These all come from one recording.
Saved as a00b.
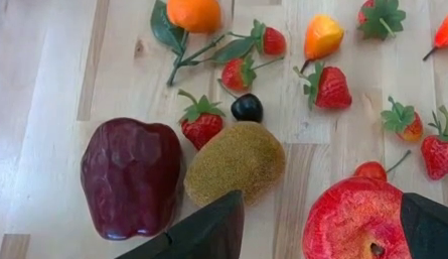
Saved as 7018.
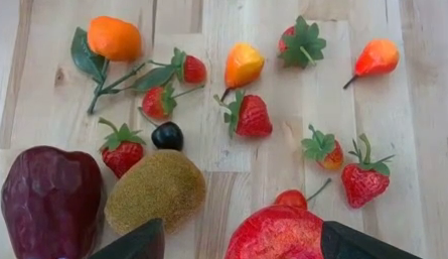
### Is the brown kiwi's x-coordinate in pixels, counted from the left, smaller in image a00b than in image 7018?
no

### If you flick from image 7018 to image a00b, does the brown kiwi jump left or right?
right

